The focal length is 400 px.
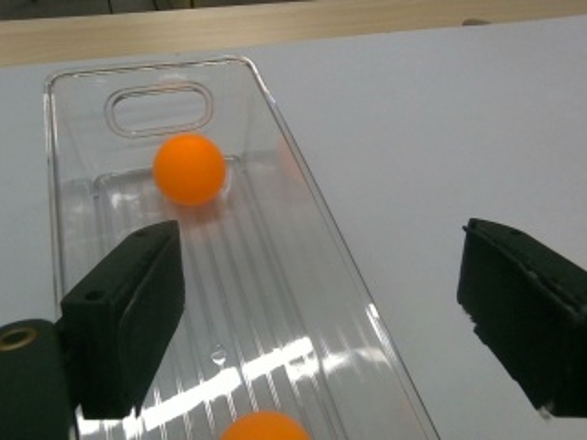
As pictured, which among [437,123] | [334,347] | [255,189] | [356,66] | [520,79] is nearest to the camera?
[334,347]

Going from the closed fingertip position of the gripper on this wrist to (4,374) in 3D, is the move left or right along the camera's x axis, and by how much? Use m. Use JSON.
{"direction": "left", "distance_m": 0.046}

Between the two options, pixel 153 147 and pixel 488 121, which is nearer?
pixel 153 147

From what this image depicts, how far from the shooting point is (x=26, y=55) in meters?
0.318

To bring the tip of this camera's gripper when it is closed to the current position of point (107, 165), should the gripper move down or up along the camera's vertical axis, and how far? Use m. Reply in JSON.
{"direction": "up", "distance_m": 0.041}

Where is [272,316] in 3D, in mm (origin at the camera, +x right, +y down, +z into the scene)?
(-11, 51, 210)

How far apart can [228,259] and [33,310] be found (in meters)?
0.099

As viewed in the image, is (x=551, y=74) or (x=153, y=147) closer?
(x=153, y=147)

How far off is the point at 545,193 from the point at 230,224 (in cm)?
23.2

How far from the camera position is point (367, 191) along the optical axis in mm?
268

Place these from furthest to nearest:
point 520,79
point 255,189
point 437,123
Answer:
point 520,79 → point 437,123 → point 255,189

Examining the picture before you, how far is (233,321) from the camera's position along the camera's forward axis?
20.5 centimetres

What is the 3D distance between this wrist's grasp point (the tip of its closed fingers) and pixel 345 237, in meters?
0.135

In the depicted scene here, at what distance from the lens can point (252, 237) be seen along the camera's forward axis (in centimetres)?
23.3

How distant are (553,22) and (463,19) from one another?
0.094 m

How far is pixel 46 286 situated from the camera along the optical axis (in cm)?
19.8

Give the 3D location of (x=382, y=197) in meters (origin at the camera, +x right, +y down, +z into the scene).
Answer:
(0.059, -0.015, 0.268)

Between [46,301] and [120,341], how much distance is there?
0.162 meters

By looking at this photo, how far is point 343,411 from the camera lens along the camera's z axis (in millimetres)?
189

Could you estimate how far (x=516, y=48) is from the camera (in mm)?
404

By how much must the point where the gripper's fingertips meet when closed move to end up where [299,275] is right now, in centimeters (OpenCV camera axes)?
(-0.3, 2.4, 11.2)

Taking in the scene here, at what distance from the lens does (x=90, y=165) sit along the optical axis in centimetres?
23.2

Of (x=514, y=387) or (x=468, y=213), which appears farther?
(x=468, y=213)

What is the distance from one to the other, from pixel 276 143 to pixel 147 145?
0.086 metres

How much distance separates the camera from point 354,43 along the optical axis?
0.361 metres

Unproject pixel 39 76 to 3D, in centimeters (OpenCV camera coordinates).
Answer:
(-18.0, -10.2, 27.5)
